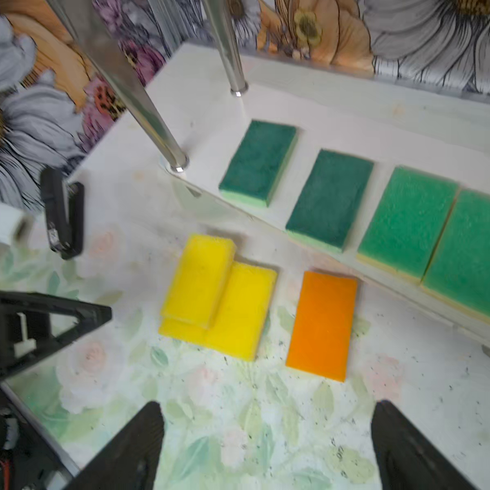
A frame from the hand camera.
Q1. Scanning the photo from left to right, which object comes up first: the orange rectangular sponge @ 328,297 or the green sponge @ 477,259?
A1. the orange rectangular sponge

Q2. From the camera's viewpoint, on which side of the orange rectangular sponge @ 328,297 is the green sponge @ 477,259 not located: left or right?
A2. left

